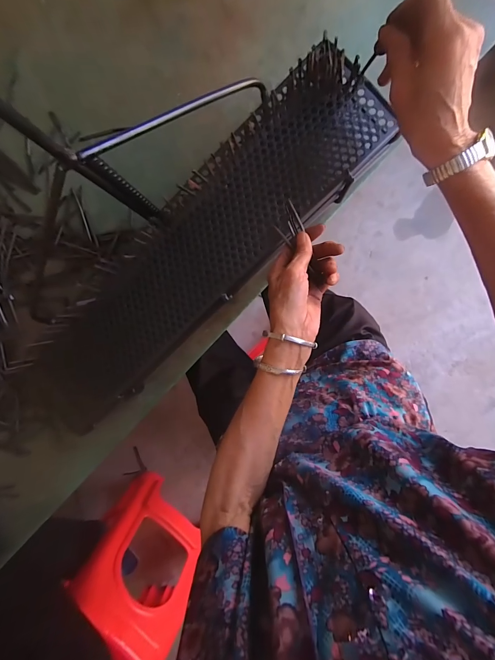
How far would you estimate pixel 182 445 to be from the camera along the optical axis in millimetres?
1221

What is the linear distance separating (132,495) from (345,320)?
3.319ft

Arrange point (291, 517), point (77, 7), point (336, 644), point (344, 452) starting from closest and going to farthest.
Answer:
point (336, 644)
point (291, 517)
point (344, 452)
point (77, 7)

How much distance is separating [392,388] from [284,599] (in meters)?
0.323

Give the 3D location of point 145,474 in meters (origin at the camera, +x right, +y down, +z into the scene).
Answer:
(-0.390, 0.554, 1.128)

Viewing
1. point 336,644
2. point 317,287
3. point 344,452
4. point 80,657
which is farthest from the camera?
point 80,657

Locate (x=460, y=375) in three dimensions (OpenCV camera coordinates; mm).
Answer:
(751, 161, 1037)

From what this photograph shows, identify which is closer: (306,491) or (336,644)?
(336,644)

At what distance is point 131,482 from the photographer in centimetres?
116.4

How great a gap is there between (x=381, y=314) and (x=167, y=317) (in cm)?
85.3

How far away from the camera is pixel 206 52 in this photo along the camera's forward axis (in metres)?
0.458

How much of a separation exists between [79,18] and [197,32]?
18.8 cm

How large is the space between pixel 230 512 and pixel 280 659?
0.150 meters

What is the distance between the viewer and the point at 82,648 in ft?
2.235

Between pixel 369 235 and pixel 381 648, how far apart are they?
3.497 ft

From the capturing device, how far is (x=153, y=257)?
403 mm

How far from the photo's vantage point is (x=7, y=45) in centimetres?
46.3

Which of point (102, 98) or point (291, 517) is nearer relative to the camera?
point (291, 517)

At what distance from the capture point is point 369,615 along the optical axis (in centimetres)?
17.9

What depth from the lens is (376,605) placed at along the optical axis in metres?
0.180

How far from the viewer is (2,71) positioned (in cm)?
46.3

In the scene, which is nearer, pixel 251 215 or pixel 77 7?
pixel 251 215

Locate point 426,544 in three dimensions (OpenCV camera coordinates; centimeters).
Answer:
(11.8, 14.1, 19.4)
